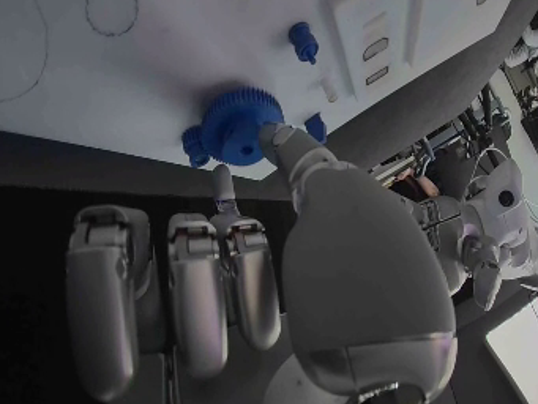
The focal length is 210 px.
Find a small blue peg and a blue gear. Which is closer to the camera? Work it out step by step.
Small blue peg: pixel (303, 44), depth ≈ 10.9 cm
Blue gear: pixel (237, 125), depth ≈ 14.1 cm
Compare the depths: 10.9 < 14.1
Answer: small blue peg
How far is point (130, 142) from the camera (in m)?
0.13
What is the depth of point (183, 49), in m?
0.09
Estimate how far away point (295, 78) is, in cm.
15.2
